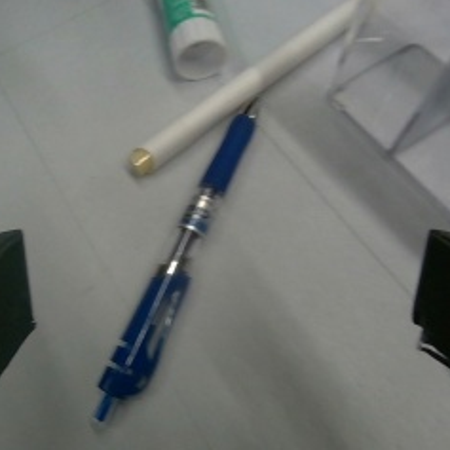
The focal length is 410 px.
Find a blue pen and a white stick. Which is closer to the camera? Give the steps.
Blue pen: pixel (135, 359), depth ≈ 14.3 cm
White stick: pixel (188, 128), depth ≈ 18.4 cm
Compare the depths: 14.3 < 18.4
Closer: blue pen
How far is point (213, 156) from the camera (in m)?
0.177
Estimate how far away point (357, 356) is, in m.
0.147
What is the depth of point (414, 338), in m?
0.148
